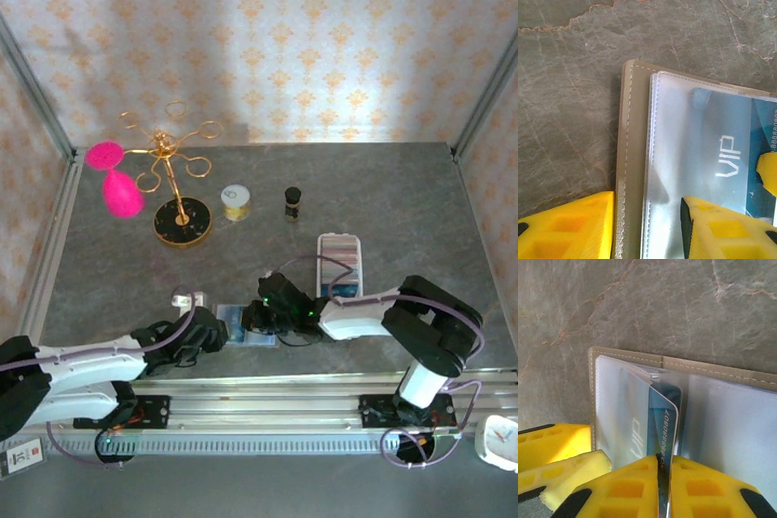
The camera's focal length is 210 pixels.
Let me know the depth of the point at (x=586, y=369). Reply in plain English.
6.5 inches.
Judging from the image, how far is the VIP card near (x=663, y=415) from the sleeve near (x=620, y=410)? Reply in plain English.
roughly 1.7 inches
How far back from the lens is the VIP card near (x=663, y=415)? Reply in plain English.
3.5 inches from the camera.
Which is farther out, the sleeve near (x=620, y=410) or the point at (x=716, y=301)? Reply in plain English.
I'd go with the sleeve near (x=620, y=410).
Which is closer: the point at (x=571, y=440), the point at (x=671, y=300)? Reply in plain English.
The point at (x=671, y=300) is closer.
